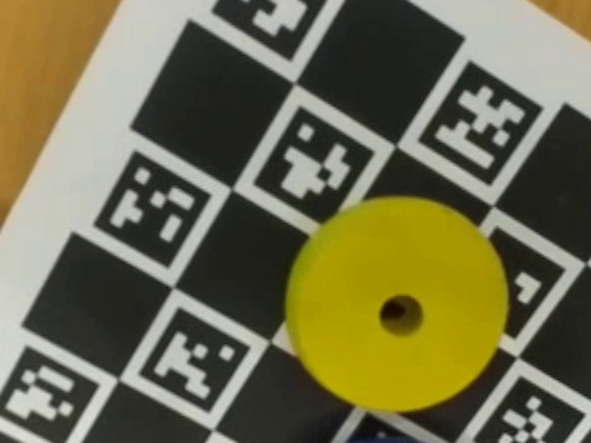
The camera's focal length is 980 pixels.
With x increasing rightward, is the step dx from the holed yellow disc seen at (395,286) to the image centre positive? -> no
Moving sideways at a steady speed, the holed yellow disc would exit the picture quickest by heading which way, right or left? -> right
